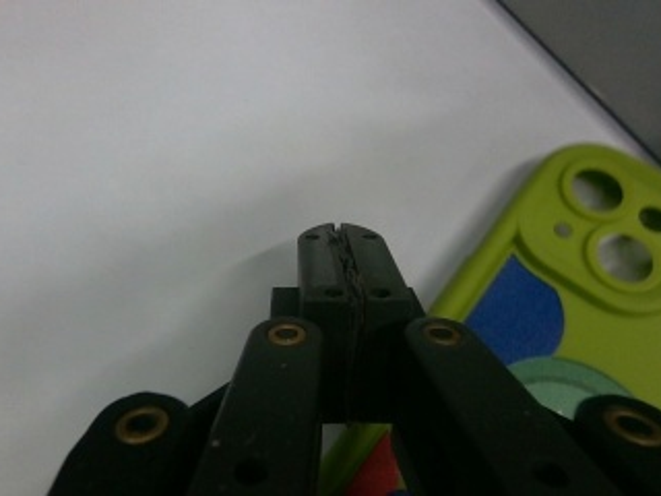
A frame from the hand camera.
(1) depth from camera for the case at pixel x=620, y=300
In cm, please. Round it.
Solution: Its depth is about 10 centimetres.
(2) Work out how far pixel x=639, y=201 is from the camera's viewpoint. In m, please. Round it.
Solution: Somewhere near 0.11 metres.
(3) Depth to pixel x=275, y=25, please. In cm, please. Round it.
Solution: About 15 centimetres from the camera.
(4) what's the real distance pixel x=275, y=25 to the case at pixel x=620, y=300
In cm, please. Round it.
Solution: It comes to 13 centimetres.
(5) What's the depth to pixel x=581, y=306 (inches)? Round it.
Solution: About 4 inches from the camera.
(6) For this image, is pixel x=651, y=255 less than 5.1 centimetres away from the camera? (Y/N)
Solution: N
